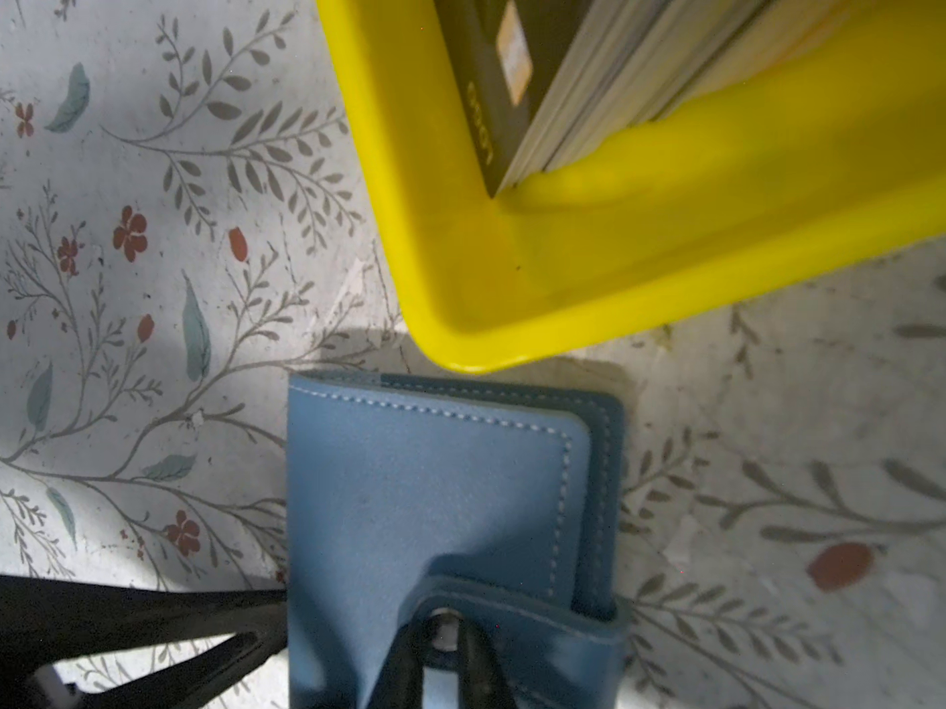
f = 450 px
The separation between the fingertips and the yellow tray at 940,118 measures 12.2 cm.
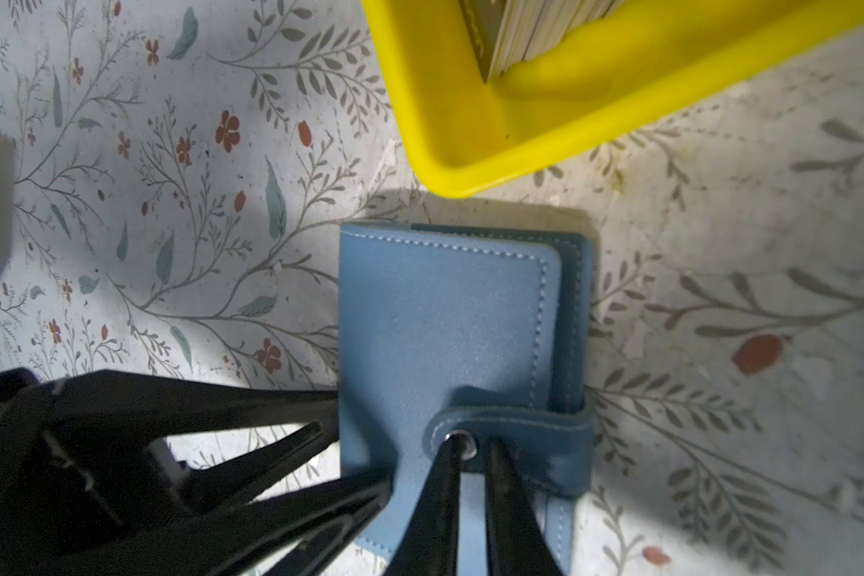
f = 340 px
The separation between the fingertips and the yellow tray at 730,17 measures 11.7 cm.
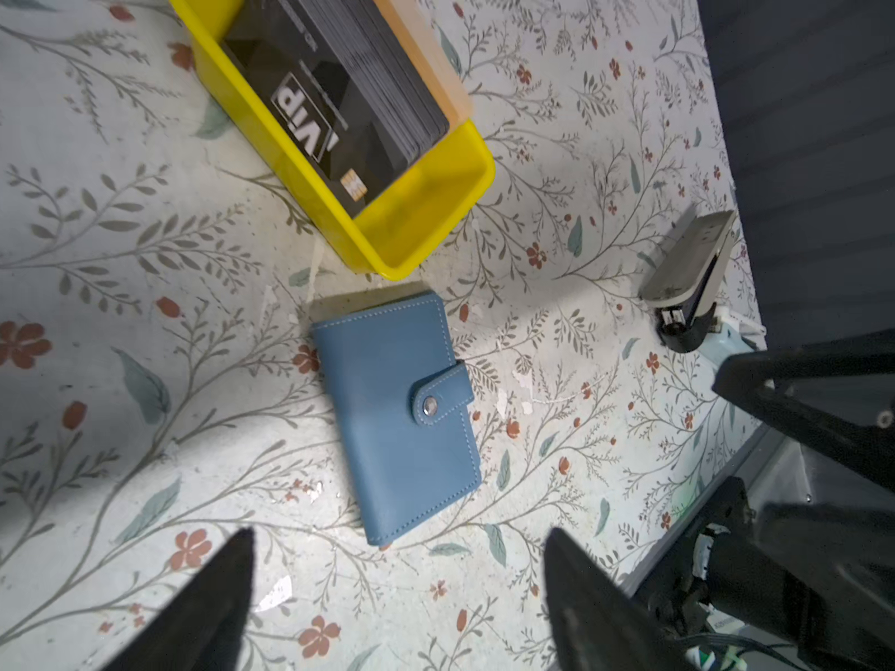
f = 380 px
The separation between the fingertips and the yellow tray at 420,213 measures 15.6 cm.
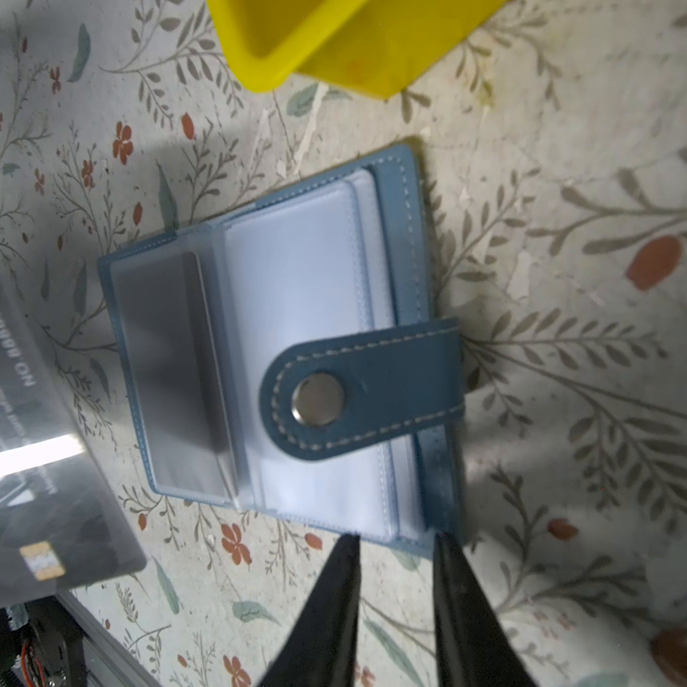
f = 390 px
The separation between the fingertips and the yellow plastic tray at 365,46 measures 10.5 cm.
